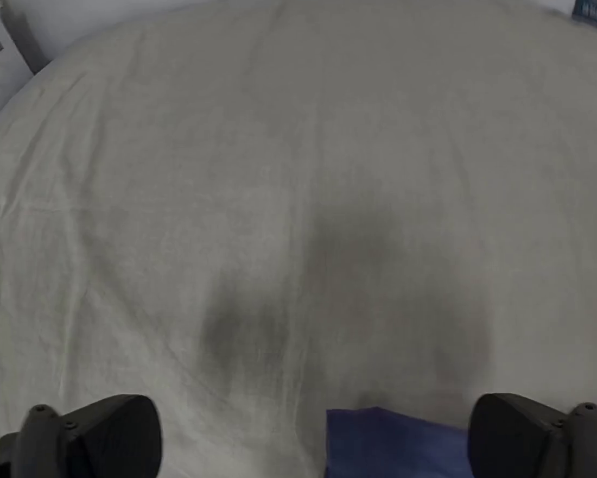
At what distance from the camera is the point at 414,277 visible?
16.5cm

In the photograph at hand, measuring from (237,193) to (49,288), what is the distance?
181 mm

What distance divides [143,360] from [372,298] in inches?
5.57

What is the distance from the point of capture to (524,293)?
149 mm

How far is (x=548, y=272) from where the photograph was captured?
15.2 centimetres

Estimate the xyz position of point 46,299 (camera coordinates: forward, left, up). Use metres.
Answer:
(0.196, 0.208, -0.047)

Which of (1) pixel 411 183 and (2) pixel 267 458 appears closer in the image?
(2) pixel 267 458

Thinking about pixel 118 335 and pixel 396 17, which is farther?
pixel 396 17

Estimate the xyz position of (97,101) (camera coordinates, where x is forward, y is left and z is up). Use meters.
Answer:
(0.363, 0.297, 0.203)

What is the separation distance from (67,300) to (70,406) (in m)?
0.081

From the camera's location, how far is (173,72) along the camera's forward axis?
35.7 cm

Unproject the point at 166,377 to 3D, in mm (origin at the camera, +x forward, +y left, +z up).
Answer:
(156, 77, -78)

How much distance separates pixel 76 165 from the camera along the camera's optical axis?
279 mm

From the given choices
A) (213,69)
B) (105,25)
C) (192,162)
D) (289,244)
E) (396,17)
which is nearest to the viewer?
(289,244)

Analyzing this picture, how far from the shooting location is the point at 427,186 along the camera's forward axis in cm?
19.7

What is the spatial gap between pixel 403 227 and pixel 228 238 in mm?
112

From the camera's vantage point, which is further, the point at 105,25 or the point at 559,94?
the point at 105,25

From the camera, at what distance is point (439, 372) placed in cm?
13.7

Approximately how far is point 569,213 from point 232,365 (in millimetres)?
254

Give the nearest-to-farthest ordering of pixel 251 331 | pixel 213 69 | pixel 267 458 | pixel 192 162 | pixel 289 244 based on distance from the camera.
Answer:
pixel 267 458
pixel 251 331
pixel 289 244
pixel 192 162
pixel 213 69

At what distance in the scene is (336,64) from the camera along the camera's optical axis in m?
0.300

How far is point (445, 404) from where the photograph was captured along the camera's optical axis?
0.421ft

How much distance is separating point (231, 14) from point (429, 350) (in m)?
0.635
